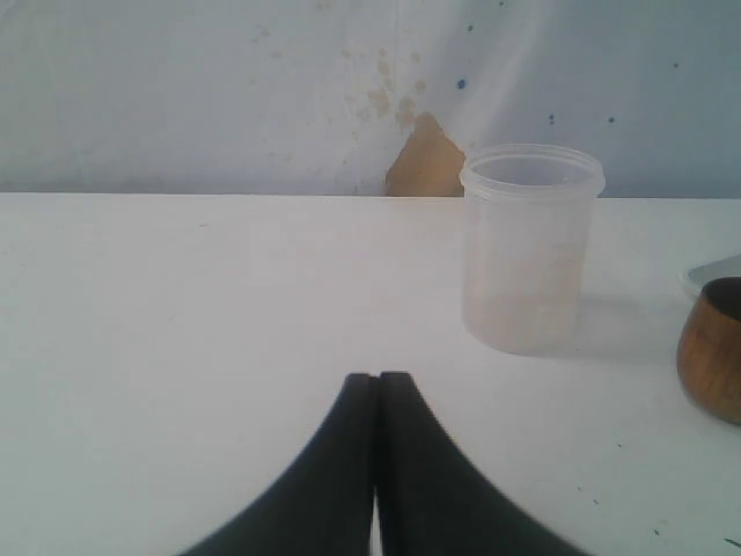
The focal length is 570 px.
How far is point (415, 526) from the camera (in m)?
0.07
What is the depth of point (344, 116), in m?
0.74
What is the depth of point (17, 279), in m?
0.57
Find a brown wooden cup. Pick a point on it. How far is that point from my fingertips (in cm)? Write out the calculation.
Where the fingertips would meet: at (377, 404), depth ≈ 12.0 cm
Brown wooden cup: at (712, 348), depth ≈ 36.2 cm
Forward = object depth - fingertip depth = 36.2 - 12.0 = 24.2 cm
Right of the fingertips ≈ 21.4 cm
Down from the fingertips ≈ 2.8 cm
Distance = √(forward² + right² + down²) = √(24.2² + 21.4² + 2.8²) = 32.4 cm
